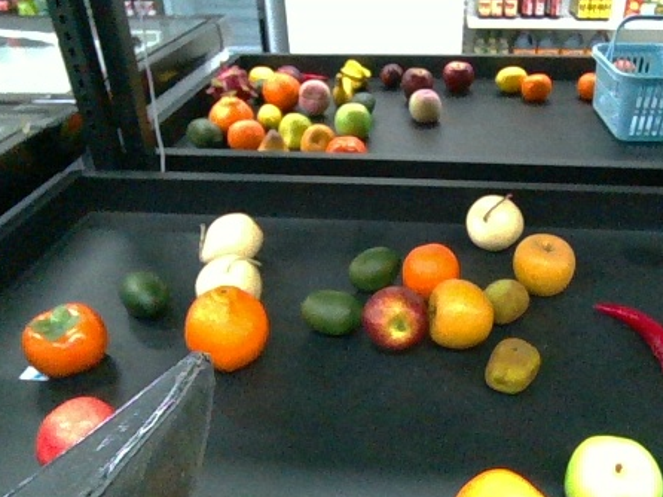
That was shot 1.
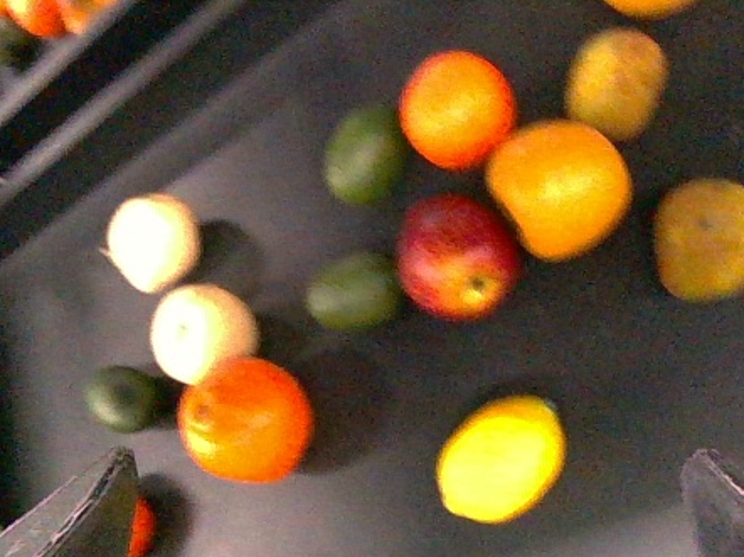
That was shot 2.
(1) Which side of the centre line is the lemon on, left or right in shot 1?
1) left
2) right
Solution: 2)
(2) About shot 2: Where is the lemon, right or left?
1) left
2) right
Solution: 2)
